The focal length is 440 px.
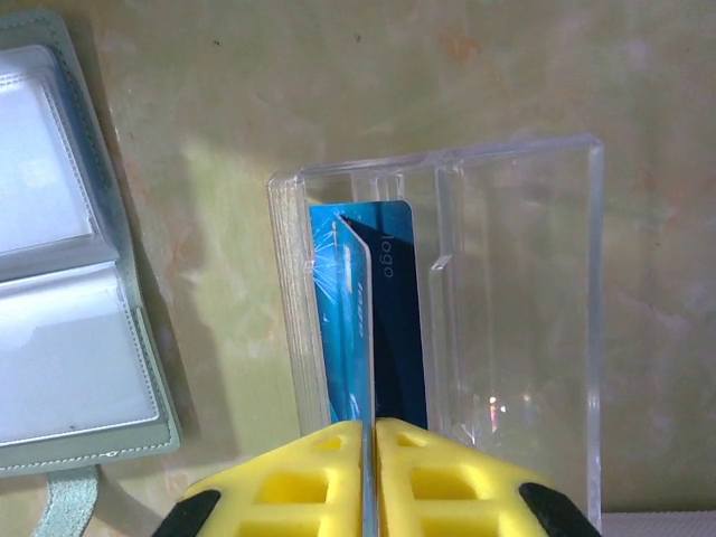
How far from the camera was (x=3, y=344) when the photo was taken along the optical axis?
15.9 cm

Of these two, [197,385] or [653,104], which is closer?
[653,104]

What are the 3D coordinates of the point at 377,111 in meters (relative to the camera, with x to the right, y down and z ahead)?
(0.006, -0.054, 0.148)

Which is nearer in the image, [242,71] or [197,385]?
[242,71]

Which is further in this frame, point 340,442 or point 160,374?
point 160,374

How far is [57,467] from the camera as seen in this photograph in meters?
0.17

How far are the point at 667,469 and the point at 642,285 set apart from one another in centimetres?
7.7

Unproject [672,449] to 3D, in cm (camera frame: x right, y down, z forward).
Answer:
(12.3, 7.1, 17.0)

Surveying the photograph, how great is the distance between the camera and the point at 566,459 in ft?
0.56

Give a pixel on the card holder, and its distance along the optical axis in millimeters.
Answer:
[67, 326], 157 millimeters

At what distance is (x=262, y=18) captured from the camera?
0.14 m

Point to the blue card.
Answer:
(354,336)

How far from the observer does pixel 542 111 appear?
147 mm

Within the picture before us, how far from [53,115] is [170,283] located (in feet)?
0.21

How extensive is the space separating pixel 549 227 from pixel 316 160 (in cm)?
8.6

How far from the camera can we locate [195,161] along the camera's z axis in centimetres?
15.3

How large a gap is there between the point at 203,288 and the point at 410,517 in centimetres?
12.6

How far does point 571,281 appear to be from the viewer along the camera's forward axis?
0.16m

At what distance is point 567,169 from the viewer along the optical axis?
0.494ft
